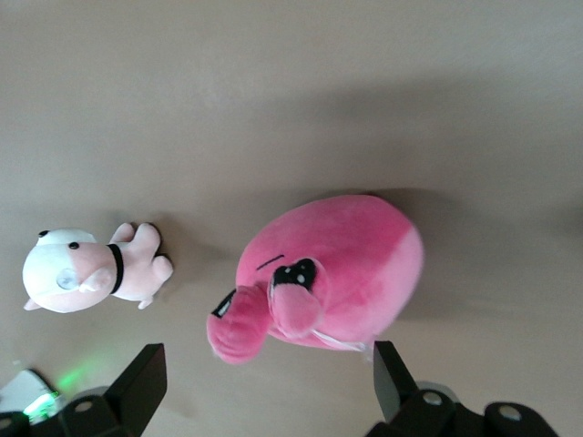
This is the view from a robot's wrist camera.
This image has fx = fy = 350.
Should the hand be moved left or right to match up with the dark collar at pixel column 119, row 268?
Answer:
Left
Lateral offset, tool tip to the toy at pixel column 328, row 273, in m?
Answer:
Right: 0.037 meters
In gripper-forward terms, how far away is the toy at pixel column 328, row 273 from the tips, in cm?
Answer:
9.3 centimeters
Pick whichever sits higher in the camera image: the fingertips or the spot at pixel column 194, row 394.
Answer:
The fingertips
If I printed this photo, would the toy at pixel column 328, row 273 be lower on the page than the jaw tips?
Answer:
No
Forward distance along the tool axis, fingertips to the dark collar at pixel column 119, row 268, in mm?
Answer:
334 millimeters
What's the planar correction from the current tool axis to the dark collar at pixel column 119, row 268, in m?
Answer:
Left: 0.233 meters; down: 0.047 meters
